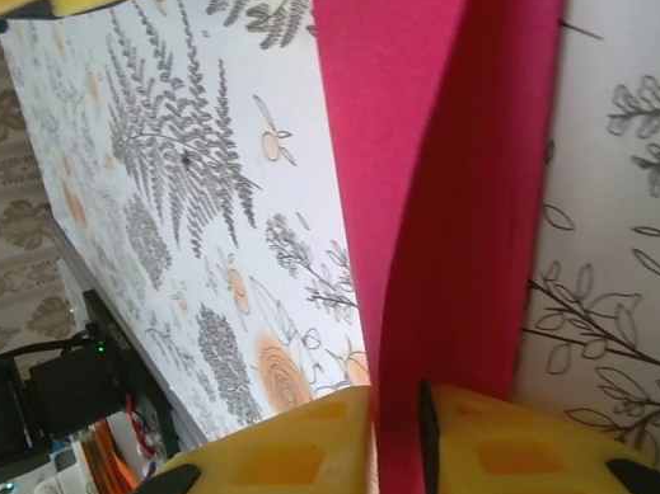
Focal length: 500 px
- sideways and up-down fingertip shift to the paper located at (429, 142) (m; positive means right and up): [+0.00, +0.05]
